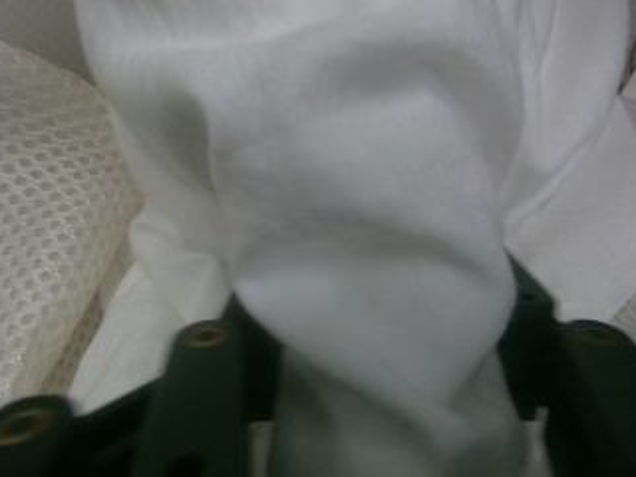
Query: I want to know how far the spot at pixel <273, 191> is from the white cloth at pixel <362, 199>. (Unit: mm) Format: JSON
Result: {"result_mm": 16}
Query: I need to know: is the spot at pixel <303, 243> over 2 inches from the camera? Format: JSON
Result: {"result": true}
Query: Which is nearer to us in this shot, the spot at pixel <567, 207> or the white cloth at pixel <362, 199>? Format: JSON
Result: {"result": "white cloth at pixel <362, 199>"}
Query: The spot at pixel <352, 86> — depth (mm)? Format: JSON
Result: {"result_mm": 75}
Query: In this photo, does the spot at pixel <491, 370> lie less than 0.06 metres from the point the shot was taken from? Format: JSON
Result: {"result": false}
